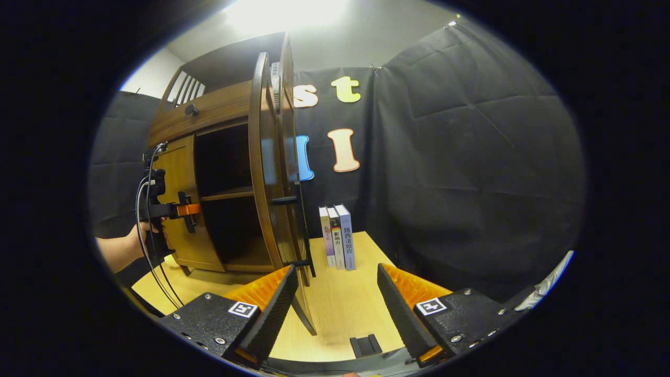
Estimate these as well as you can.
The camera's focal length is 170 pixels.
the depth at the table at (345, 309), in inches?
About 12.7 in
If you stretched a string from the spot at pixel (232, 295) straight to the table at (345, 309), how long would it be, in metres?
About 0.366 m
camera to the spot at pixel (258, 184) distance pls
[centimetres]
About 12.7 cm
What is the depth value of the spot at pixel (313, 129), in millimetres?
About 867 mm
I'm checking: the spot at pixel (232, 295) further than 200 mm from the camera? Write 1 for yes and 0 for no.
0
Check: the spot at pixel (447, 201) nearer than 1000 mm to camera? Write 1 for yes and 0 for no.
1
